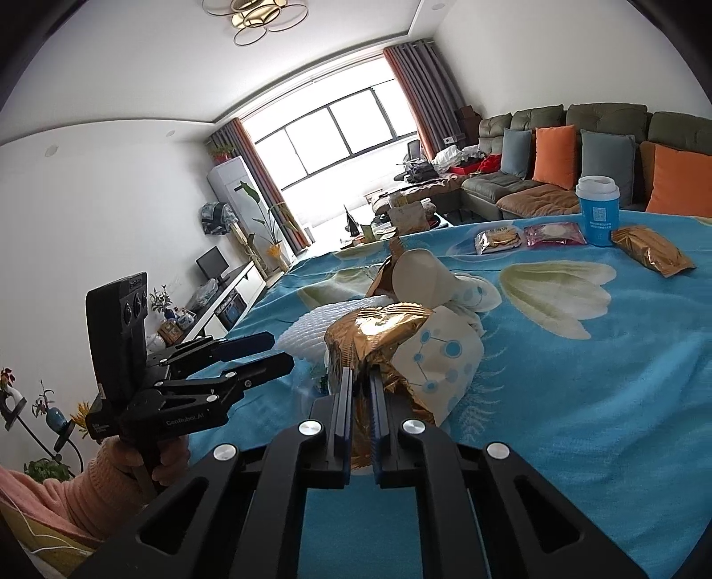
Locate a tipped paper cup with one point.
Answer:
(419, 280)

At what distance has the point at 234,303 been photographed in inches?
93.57

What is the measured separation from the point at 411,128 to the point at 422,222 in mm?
4083

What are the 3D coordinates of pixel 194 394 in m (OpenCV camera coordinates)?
(-0.100, 0.052, 0.138)

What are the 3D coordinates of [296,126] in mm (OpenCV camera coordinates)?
(-1105, -3244, 3983)

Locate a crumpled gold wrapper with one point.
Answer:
(378, 328)

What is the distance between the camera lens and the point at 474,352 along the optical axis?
162 mm

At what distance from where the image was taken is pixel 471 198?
192.0 cm

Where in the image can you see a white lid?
(597, 189)

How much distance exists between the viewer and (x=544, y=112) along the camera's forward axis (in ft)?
4.05

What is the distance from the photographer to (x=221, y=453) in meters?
0.06

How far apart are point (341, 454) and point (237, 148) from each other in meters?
4.13

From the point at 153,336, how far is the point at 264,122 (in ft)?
12.28

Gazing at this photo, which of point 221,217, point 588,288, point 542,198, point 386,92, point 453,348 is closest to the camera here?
point 453,348

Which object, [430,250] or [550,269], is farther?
[430,250]

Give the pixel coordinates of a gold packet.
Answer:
(649, 250)

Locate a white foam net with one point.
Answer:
(311, 324)

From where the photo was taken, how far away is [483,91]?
6.943 ft

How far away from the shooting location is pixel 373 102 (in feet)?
12.47

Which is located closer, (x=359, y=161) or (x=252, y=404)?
(x=252, y=404)

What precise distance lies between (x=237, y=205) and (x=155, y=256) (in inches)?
56.29

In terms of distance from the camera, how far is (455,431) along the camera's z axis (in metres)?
0.15
